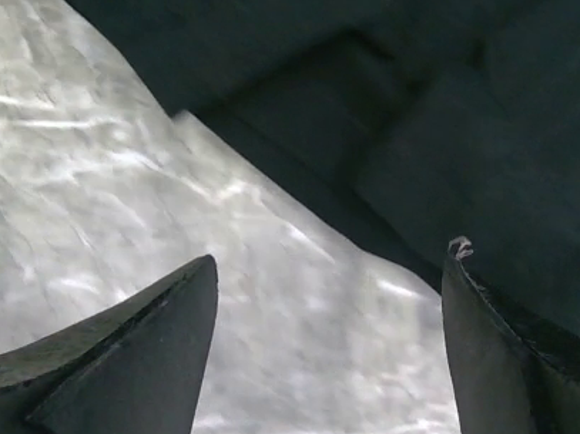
### The spot at column 508, row 318 and the spot at column 6, row 135: how much farther off is the second one?
7.2 cm

### The spot at column 529, row 239 closer than the spot at column 362, row 323?
Yes

### camera to the spot at column 552, row 305 distance pls
17.9 cm

### How far from the camera would you say the spot at column 566, row 100 is?
18.9 cm

### Where along the depth axis is the spot at column 174, row 248, counting from the camera?
19.5 cm

